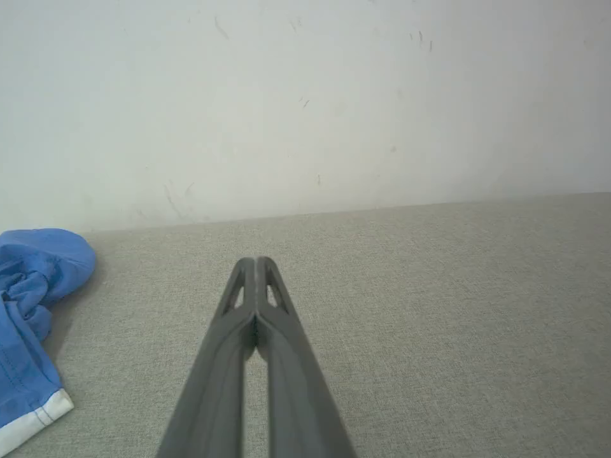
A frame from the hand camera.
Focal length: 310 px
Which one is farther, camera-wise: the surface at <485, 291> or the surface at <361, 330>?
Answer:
surface at <485, 291>
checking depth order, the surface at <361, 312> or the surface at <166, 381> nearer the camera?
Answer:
surface at <166, 381>
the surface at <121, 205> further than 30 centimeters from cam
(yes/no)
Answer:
Yes
